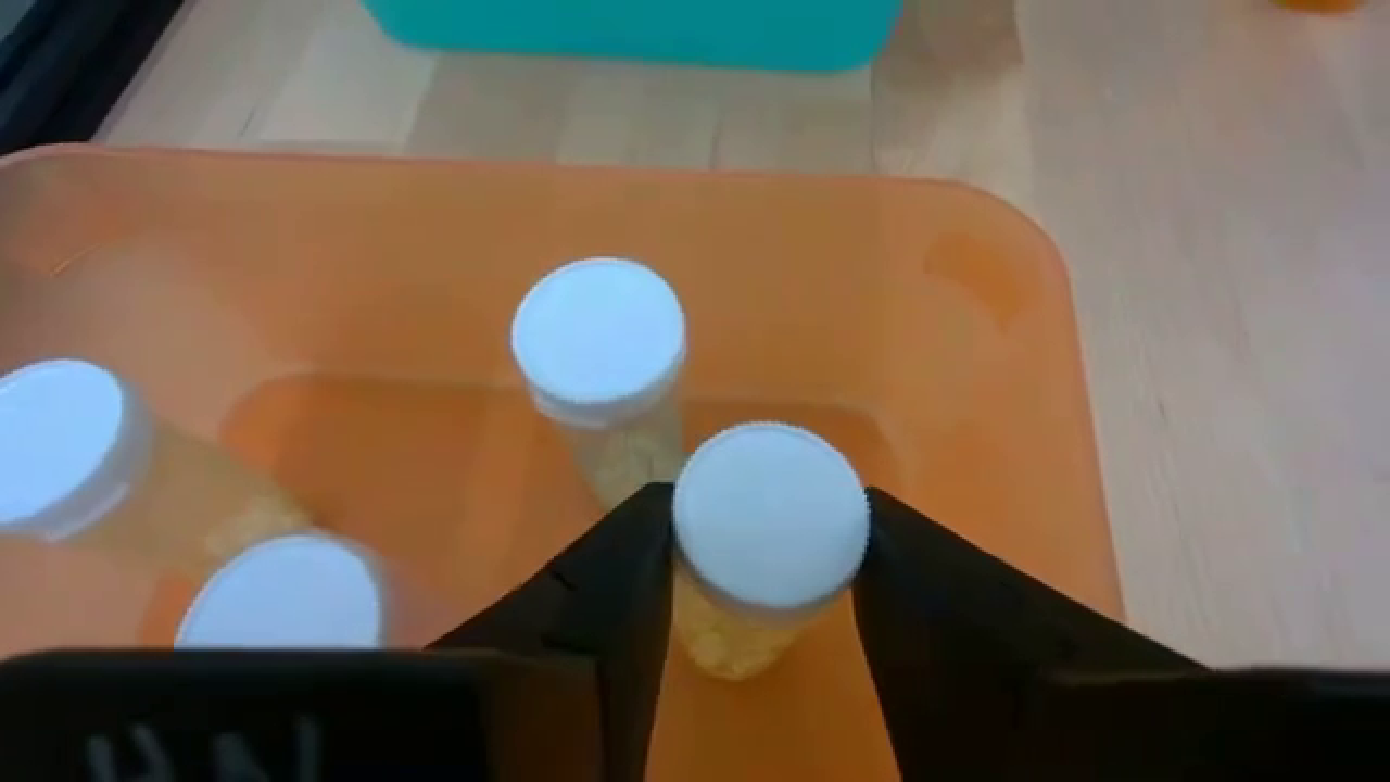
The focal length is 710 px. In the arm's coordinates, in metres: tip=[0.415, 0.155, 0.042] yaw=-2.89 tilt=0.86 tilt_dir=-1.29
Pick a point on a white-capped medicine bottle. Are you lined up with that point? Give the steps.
White-capped medicine bottle: pixel (765, 522)
Going straight down, the gripper lands at: (766, 521)
Gap right in the picture ≈ -0.001 m
Gap up in the picture ≈ -0.007 m
Picture right, in the arm's axes = (cos(yaw), sin(yaw)) = (cos(-2.89), sin(-2.89)) = (-0.969, -0.249)
Picture up, in the arm's axes = (-sin(yaw), cos(yaw)) = (0.249, -0.969)
Move = gap right × picture right + gap up × picture up = -0.001 × (-0.969, -0.249) + (-0.007) × (0.249, -0.969) = (-0.001, 0.007) m
Target = tip + move = (0.415, 0.155) + (-0.001, 0.007) = (0.414, 0.162) m
Distance to move = √((-0.001)² + 0.007²) = 0.007 m
Lined up (within 0.02 m)? 0.007 < 0.02, so yes
